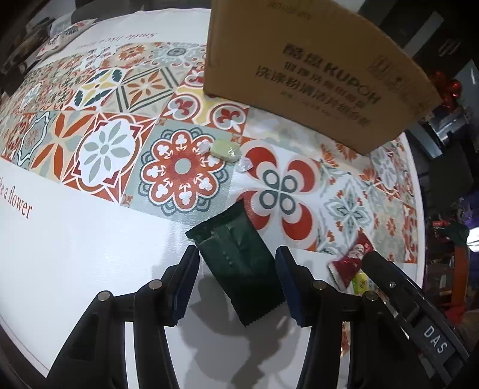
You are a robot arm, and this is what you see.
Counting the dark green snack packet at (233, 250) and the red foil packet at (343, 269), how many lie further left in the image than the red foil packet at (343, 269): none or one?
One

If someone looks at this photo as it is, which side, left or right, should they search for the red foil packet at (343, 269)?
Right

